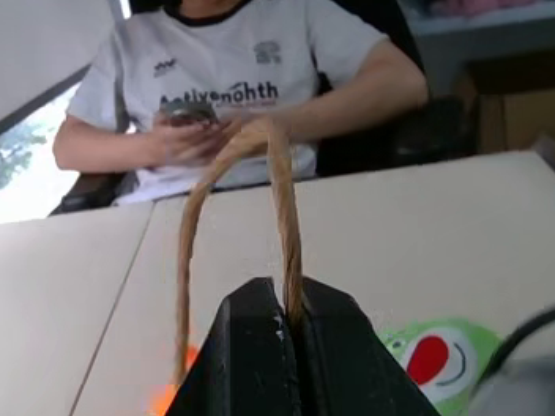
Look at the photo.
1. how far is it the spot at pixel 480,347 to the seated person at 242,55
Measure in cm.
About 87.1 centimetres, straight-line.
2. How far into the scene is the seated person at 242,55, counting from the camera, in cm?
The seated person at 242,55 sits about 110.3 centimetres away.
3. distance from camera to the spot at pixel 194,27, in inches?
Its depth is about 43.9 inches.
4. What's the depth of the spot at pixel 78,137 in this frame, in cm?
It's 110.7 centimetres away.
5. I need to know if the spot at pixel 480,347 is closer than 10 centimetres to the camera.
No.
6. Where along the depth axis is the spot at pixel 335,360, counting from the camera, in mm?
Somewhere near 71 millimetres.
